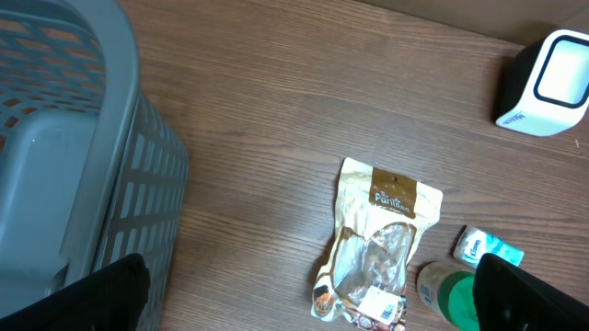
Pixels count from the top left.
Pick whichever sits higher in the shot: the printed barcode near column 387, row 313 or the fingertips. the fingertips
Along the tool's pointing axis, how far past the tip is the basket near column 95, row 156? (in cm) 7.0
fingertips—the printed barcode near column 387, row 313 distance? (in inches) 13.9
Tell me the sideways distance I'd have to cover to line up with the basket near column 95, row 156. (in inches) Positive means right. -4.1
